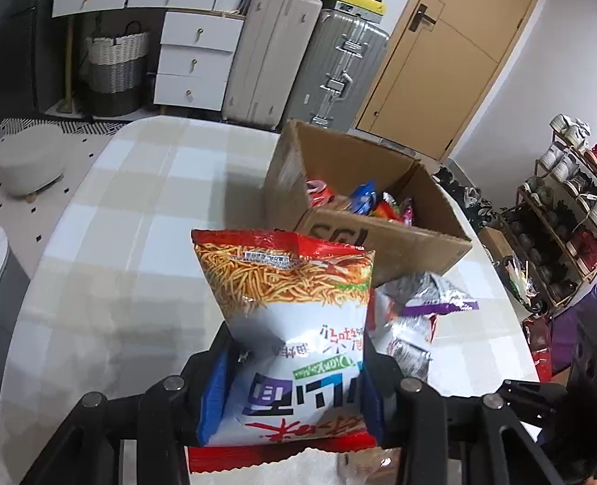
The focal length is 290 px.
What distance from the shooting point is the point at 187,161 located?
14.68 inches

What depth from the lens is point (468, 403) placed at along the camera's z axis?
0.218ft

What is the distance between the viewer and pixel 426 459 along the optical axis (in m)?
0.045

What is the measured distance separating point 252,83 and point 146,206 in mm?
1128

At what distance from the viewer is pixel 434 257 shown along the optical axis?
282 mm

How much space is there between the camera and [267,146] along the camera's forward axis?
0.465m

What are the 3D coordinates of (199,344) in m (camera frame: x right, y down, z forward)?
(-0.082, 0.084, 0.217)

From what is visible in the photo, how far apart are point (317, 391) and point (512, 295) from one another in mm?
1026

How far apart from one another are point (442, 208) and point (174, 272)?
1.018ft

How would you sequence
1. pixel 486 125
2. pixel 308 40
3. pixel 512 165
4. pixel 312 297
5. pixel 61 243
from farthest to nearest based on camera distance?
pixel 486 125
pixel 512 165
pixel 308 40
pixel 61 243
pixel 312 297

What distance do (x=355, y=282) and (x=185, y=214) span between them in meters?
0.257

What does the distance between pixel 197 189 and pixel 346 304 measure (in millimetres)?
297

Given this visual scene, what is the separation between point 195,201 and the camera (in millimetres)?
325

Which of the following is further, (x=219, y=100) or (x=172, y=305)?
(x=219, y=100)

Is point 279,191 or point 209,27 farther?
point 209,27

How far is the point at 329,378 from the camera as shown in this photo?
85 mm

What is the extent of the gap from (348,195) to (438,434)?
37.5cm

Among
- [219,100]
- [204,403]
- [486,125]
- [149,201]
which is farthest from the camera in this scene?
[486,125]

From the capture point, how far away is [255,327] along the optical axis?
8.9 cm

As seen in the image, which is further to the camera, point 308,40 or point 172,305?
point 308,40

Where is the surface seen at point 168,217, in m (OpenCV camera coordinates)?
(-0.145, -0.029, 0.295)

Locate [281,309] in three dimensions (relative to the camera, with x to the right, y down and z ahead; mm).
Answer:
(-5, 22, 91)

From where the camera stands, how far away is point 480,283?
1.382 ft
